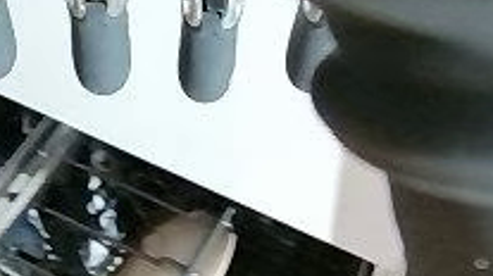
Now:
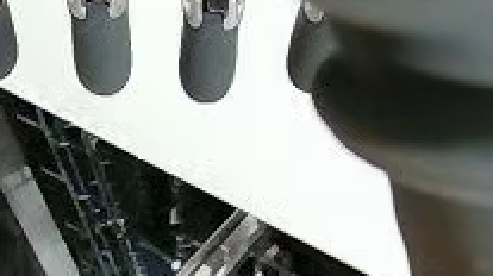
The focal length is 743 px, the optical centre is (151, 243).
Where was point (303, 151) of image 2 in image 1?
hidden
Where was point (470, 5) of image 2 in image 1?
on the gripper
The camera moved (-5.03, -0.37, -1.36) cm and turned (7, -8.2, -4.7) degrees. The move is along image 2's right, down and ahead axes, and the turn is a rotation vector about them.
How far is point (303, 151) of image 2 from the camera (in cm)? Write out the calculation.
Match in image 1: hidden, so can't triangulate
Depth ≈ 34.9 cm
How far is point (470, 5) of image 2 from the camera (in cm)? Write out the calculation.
Match in image 1: it moves with the camera, so can't triangulate
Depth ≈ 5.0 cm
